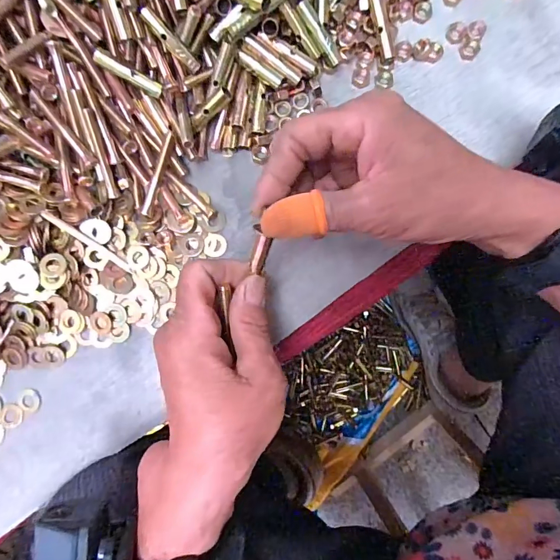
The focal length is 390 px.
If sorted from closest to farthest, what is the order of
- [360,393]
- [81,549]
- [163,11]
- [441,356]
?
[81,549] < [163,11] < [441,356] < [360,393]

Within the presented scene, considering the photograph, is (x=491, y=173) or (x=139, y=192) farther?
(x=139, y=192)

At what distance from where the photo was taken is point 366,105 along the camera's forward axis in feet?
0.613

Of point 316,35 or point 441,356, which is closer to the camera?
point 316,35

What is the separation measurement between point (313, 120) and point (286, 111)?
0.097 m

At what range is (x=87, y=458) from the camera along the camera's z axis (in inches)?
10.54

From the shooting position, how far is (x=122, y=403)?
0.272m

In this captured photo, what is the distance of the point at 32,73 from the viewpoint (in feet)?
0.790

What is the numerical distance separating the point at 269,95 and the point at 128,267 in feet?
0.504

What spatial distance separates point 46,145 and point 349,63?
214mm

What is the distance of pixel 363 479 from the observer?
0.657m

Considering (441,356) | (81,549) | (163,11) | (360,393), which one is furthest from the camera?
(360,393)

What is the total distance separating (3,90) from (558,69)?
36.8 cm

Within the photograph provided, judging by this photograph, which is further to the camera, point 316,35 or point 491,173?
point 316,35

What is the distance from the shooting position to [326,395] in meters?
0.671

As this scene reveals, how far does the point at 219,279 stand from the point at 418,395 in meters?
0.568

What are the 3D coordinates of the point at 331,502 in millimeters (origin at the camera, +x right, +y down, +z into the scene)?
(92, 393, 694)

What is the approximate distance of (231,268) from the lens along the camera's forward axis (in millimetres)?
227

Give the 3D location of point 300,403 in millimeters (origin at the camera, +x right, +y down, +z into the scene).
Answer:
(35, 209, 669)

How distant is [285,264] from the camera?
272mm

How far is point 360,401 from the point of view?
2.175ft

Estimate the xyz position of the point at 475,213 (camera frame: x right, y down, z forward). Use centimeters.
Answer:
(9.3, -3.1, 18.7)

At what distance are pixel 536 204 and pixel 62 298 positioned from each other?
288 mm
